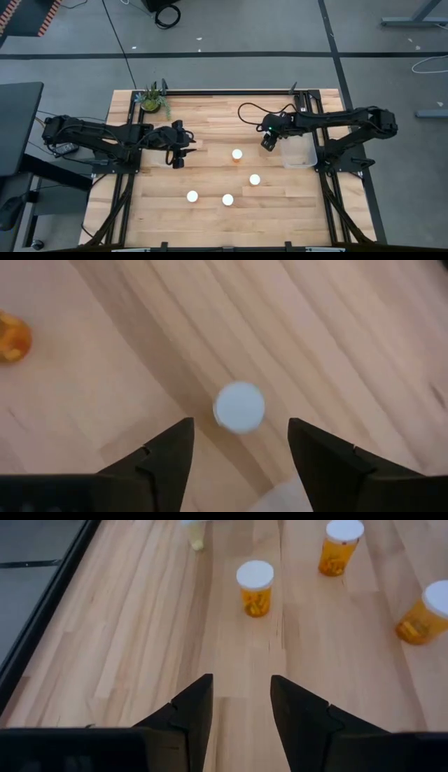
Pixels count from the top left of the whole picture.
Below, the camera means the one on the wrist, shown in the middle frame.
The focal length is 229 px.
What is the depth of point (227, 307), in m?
0.185
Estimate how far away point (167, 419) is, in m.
0.173
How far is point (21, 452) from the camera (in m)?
0.162
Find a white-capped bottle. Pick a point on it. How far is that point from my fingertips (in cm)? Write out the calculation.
Where the fingertips would meet: at (244, 427), depth ≈ 10.9 cm
White-capped bottle: at (238, 408), depth ≈ 11.7 cm
Forward = object depth - fingertip depth = 11.7 - 10.9 = 0.8 cm
Right of the fingertips ≈ -0.2 cm
Down from the fingertips ≈ -0.8 cm
Total distance = √(forward² + right² + down²) = √(0.8² + (-0.2)² + (-0.8)²) = 1.1 cm
